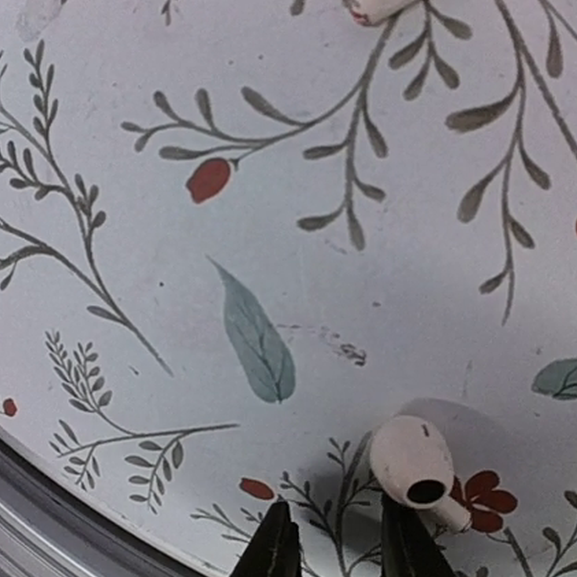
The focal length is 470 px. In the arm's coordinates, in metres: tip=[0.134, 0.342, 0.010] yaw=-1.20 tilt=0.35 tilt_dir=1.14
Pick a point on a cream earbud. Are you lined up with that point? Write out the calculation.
Cream earbud: at (409, 454)
Spot straight below the gripper: (343, 510)
Error right in the picture: about 0.015 m
Error up in the picture: about 0.021 m
Picture right, in the arm's axes = (cos(yaw), sin(yaw)) = (cos(-1.20), sin(-1.20)) = (0.362, -0.932)
Picture up, in the arm's axes = (-sin(yaw), cos(yaw)) = (0.932, 0.362)
Move = error right * picture right + error up * picture up = 0.015 * (0.362, -0.932) + 0.021 * (0.932, 0.362) = (0.025, -0.006) m
Target = tip + move = (0.134, 0.342) + (0.025, -0.006) = (0.159, 0.336) m
Distance to move = sqrt(0.025^2 + (-0.006)^2) = 0.026 m
Lined up (within 0.02 m)? 0.026 >= 0.02, so no
